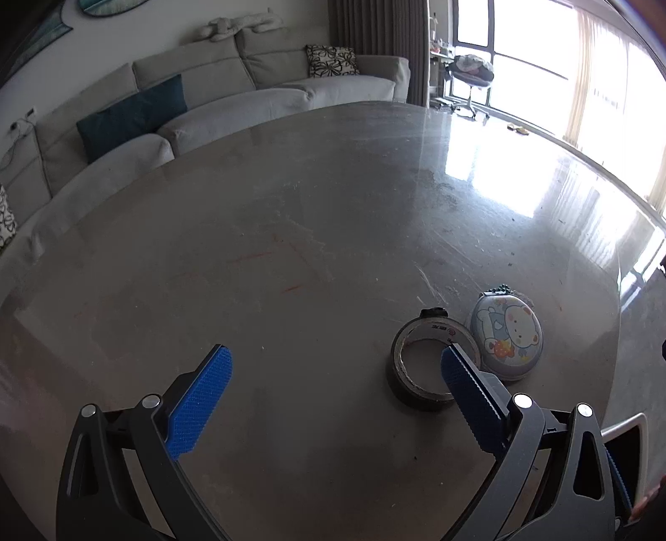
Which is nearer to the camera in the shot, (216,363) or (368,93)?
(216,363)

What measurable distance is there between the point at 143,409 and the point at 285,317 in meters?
0.11

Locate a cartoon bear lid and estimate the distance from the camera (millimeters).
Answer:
[507,337], 121 millimeters

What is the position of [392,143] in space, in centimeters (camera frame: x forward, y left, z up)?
(36.3, -9.3, 20.0)

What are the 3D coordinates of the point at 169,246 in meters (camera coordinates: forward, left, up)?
(0.218, 0.162, 0.025)

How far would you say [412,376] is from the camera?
123 millimetres

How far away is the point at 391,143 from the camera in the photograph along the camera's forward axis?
1.182 feet

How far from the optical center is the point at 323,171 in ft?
0.97

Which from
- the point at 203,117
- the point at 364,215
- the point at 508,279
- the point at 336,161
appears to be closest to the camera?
the point at 508,279

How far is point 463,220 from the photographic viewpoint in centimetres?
21.9

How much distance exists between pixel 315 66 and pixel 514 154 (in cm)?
170.4

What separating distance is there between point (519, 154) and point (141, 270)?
24.51 inches

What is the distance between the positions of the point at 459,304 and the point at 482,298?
1.6 centimetres

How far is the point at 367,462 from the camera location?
9.8cm

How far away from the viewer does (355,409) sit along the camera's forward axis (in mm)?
117

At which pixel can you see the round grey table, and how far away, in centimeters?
(292,232), 21.5 centimeters

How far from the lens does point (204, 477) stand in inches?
3.50

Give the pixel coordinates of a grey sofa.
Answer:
(232,94)

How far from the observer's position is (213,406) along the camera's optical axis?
8.5cm

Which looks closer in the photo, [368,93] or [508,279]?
[508,279]
